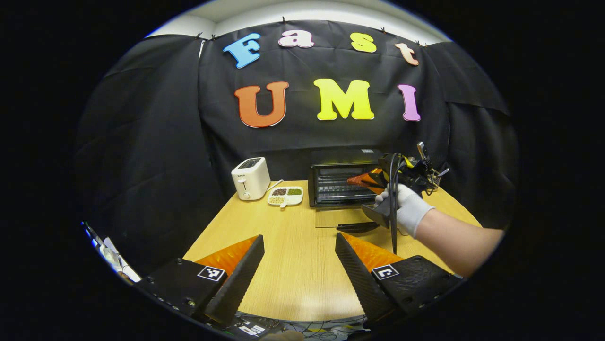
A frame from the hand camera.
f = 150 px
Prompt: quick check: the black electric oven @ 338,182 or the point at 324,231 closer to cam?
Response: The point at 324,231.

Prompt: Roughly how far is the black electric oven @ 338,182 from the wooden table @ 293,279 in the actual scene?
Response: 48.2cm.

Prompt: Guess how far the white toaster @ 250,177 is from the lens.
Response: 58.8cm.

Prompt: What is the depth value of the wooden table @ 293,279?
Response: 27.7cm.

